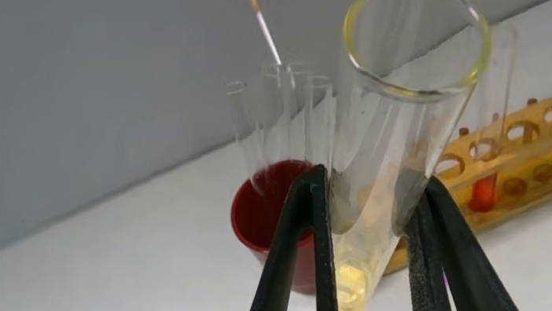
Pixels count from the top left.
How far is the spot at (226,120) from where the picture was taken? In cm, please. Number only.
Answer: 55.2
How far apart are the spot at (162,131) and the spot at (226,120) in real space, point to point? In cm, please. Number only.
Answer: 6.6
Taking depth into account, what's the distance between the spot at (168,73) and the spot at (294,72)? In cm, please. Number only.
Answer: 12.5
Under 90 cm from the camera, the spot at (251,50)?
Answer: yes
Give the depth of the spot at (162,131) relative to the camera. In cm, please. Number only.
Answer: 54.1
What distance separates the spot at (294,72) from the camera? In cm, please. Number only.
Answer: 52.9
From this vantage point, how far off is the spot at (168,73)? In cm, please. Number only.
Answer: 49.4
